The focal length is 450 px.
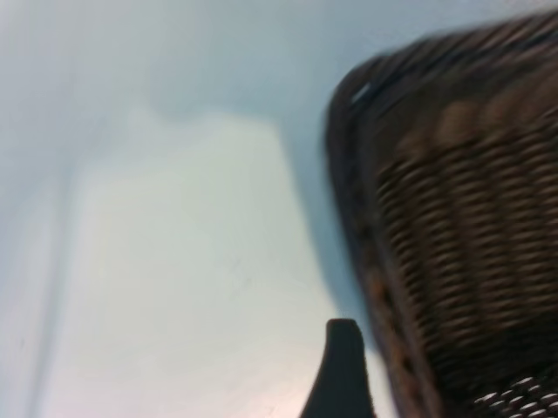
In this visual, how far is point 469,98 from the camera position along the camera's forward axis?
0.840 feet

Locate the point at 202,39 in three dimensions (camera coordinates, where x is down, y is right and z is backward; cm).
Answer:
(-8.7, -4.5, -24.9)

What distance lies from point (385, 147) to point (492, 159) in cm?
6.2

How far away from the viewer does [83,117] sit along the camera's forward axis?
0.827ft

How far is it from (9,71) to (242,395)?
0.22 meters

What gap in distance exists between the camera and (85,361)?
25.9 centimetres

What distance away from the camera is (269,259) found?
26.1 centimetres

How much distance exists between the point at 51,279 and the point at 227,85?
14.8cm

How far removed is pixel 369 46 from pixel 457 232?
0.381ft

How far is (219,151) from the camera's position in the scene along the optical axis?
25.0 cm

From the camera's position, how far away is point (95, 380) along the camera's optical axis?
25.9cm

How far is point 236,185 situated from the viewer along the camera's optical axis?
0.828 feet

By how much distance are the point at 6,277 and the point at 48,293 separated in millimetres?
24

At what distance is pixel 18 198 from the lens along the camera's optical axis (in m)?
0.25

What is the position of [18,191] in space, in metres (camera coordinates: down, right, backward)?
(-0.003, -0.148, -0.252)

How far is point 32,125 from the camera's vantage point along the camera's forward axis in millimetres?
250

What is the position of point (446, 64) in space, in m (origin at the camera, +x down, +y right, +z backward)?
(-0.073, 0.089, -0.249)

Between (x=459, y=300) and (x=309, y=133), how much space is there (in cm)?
13.1
